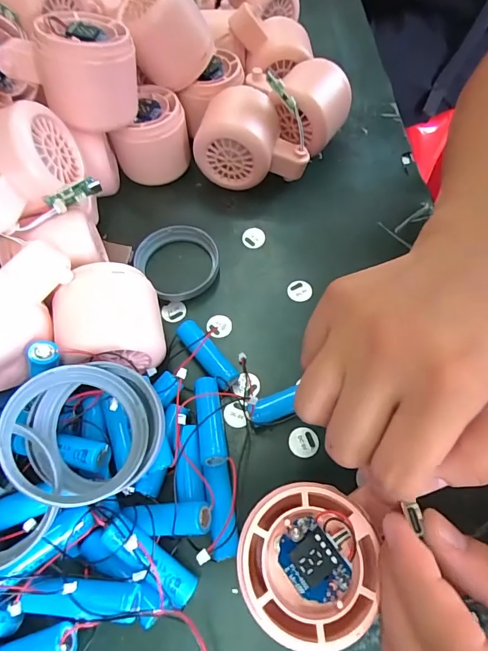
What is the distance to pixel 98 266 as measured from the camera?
0.218 m

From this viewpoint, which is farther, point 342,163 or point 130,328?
point 342,163

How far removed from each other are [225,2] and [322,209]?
23.7 centimetres

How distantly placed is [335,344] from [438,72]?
2.122 feet

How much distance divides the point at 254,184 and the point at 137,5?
0.467 ft

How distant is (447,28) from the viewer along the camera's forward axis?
1.896 ft

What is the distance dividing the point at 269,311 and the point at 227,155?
0.393 ft

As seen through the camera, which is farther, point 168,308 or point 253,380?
point 168,308

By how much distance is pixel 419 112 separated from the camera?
0.636m

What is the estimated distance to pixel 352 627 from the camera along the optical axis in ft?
0.469

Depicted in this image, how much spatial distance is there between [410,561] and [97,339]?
16.1 cm

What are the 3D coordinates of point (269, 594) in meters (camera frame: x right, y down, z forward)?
(0.009, 0.101, 0.149)

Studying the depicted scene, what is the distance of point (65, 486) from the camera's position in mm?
173

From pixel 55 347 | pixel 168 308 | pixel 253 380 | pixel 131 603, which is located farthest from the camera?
pixel 168 308

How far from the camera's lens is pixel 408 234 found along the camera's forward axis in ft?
0.945

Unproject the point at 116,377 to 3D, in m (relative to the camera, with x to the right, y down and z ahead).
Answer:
(-0.060, 0.024, 0.186)

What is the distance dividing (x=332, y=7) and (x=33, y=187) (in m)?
0.442

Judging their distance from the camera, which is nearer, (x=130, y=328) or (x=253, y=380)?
(x=130, y=328)

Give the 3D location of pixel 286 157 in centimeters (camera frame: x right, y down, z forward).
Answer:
(3.2, -12.7, 29.8)

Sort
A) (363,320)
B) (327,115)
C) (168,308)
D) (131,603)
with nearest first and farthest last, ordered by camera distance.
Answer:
(363,320)
(131,603)
(168,308)
(327,115)

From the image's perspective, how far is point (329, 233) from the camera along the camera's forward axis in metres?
0.289

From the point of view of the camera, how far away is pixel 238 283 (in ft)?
0.917

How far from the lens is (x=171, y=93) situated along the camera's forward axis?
0.299m
